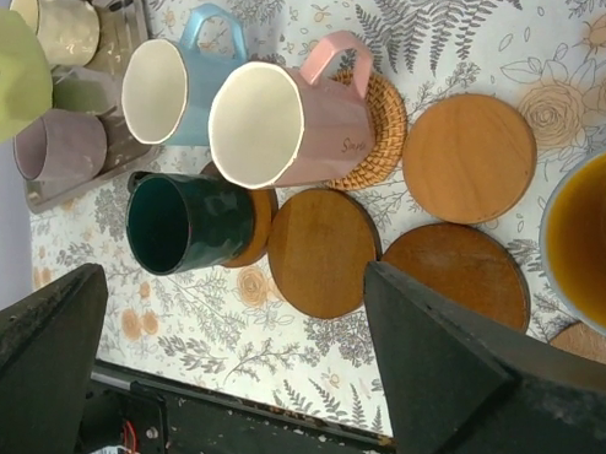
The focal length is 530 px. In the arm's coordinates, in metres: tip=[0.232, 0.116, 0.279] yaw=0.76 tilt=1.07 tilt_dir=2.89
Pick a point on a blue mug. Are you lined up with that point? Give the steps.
Blue mug: pixel (176, 74)
Where the gripper would land, going straight down: (529, 225)
Error right in the picture ≈ -0.225 m
Error up in the picture ≈ 0.115 m
Picture right, in the arm's axes = (cos(yaw), sin(yaw)) = (cos(0.76), sin(0.76)) = (0.725, 0.689)
Picture up, in the arm's axes = (-sin(yaw), cos(yaw)) = (-0.689, 0.725)
Move = error right * picture right + error up * picture up = -0.225 * (0.725, 0.689) + 0.115 * (-0.689, 0.725) = (-0.242, -0.072) m
Goal = tip + move = (0.232, 0.116) + (-0.242, -0.072) = (-0.010, 0.044) m
Distance to move = sqrt((-0.242)^2 + (-0.072)^2) = 0.252 m
Lined up (within 0.02 m)? 0.252 >= 0.02, so no
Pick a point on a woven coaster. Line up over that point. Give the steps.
Woven coaster: pixel (385, 101)
Where the gripper would land, going straight down: (529, 225)
Error right in the picture ≈ -0.100 m
Error up in the picture ≈ 0.091 m
Picture right, in the arm's axes = (cos(yaw), sin(yaw)) = (cos(0.76), sin(0.76)) = (0.725, 0.689)
Picture up, in the arm's axes = (-sin(yaw), cos(yaw)) = (-0.689, 0.725)
Move = error right * picture right + error up * picture up = -0.100 * (0.725, 0.689) + 0.091 * (-0.689, 0.725) = (-0.135, -0.003) m
Goal = tip + move = (0.232, 0.116) + (-0.135, -0.003) = (0.097, 0.113) m
Distance to move = sqrt((-0.135)^2 + (-0.003)^2) = 0.135 m
Lined up before the move (within 0.02 m)? 0.135 >= 0.02, so no
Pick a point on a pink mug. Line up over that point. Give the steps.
Pink mug: pixel (280, 123)
Where the gripper would land, going straight down: (529, 225)
Error right in the picture ≈ -0.133 m
Error up in the picture ≈ 0.069 m
Picture right, in the arm's axes = (cos(yaw), sin(yaw)) = (cos(0.76), sin(0.76)) = (0.725, 0.689)
Picture up, in the arm's axes = (-sin(yaw), cos(yaw)) = (-0.689, 0.725)
Move = error right * picture right + error up * picture up = -0.133 * (0.725, 0.689) + 0.069 * (-0.689, 0.725) = (-0.144, -0.042) m
Goal = tip + move = (0.232, 0.116) + (-0.144, -0.042) = (0.088, 0.074) m
Distance to move = sqrt((-0.144)^2 + (-0.042)^2) = 0.150 m
Lined up before the move (within 0.02 m)? 0.150 >= 0.02, so no
